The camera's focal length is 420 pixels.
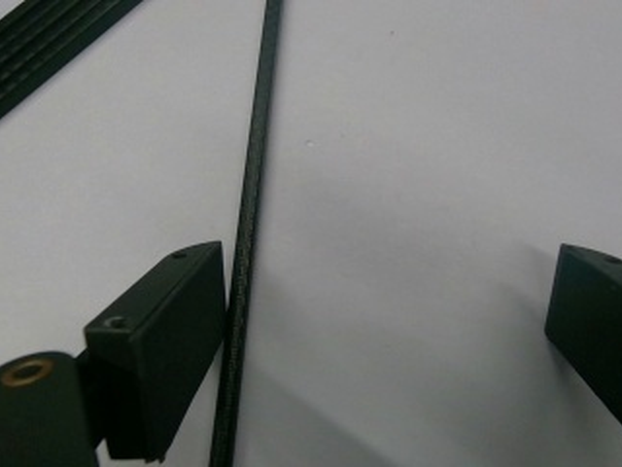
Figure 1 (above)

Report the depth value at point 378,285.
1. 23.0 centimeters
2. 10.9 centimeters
2. 10.9 centimeters
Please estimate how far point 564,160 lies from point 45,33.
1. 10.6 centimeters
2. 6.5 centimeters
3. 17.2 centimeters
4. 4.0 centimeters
3. 17.2 centimeters
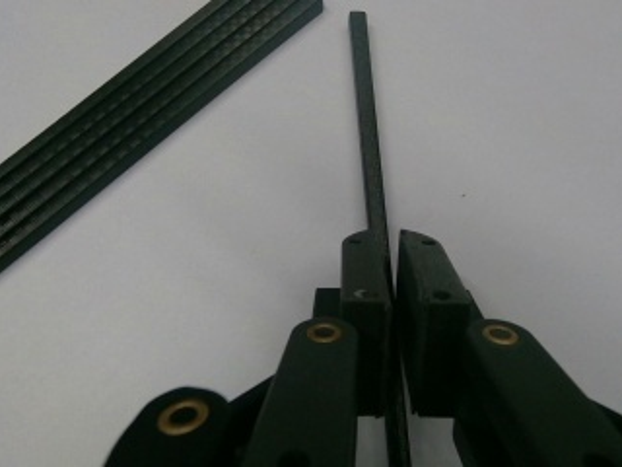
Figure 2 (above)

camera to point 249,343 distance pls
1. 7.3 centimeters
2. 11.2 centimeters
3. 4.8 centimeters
2. 11.2 centimeters
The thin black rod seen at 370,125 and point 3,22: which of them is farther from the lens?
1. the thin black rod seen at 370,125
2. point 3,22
2. point 3,22
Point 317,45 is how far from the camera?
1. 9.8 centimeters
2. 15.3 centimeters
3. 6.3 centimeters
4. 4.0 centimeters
2. 15.3 centimeters
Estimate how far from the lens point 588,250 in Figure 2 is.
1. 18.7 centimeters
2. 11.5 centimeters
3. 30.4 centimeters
2. 11.5 centimeters
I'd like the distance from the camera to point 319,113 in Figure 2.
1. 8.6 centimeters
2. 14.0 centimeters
2. 14.0 centimeters
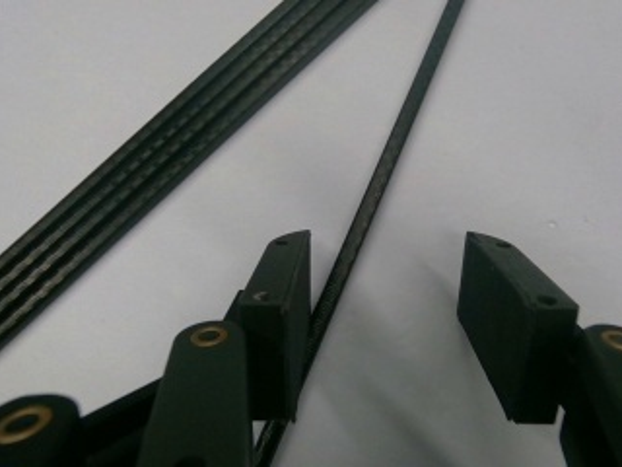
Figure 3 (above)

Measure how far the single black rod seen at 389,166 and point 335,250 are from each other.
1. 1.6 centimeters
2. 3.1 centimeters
2. 3.1 centimeters
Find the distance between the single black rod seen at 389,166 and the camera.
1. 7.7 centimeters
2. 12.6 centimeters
2. 12.6 centimeters
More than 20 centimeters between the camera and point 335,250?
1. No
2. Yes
1. No
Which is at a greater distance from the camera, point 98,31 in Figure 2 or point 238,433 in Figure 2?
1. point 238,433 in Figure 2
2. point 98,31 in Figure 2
2. point 98,31 in Figure 2
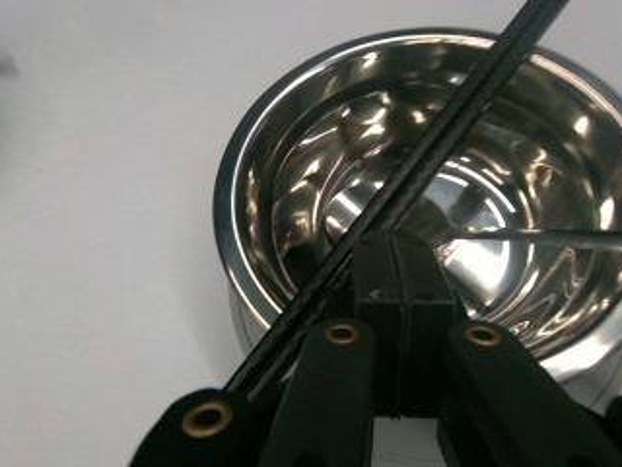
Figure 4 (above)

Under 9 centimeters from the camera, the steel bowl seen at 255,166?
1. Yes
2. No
2. No
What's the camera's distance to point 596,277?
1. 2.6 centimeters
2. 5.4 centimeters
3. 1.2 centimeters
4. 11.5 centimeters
4. 11.5 centimeters
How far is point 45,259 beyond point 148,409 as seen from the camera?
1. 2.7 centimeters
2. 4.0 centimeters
2. 4.0 centimeters
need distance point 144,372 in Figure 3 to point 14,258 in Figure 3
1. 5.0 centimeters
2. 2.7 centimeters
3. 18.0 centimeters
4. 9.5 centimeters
1. 5.0 centimeters
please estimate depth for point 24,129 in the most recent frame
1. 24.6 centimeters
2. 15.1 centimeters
1. 24.6 centimeters
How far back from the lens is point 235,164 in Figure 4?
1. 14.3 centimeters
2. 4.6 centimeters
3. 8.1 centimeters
1. 14.3 centimeters
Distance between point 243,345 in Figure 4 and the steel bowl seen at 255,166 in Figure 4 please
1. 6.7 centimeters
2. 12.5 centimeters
1. 6.7 centimeters
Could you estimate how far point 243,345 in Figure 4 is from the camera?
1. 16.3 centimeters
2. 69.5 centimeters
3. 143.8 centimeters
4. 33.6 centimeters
1. 16.3 centimeters
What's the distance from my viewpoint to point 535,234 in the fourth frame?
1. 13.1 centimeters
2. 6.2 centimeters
1. 13.1 centimeters
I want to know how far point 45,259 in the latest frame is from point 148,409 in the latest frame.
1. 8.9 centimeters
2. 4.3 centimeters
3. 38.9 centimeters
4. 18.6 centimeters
1. 8.9 centimeters
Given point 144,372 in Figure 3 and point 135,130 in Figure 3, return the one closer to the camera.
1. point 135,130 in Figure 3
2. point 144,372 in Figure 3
2. point 144,372 in Figure 3
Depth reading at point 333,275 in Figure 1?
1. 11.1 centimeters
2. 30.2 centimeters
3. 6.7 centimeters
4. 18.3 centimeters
1. 11.1 centimeters
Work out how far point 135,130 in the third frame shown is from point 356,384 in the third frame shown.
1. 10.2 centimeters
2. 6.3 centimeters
1. 10.2 centimeters
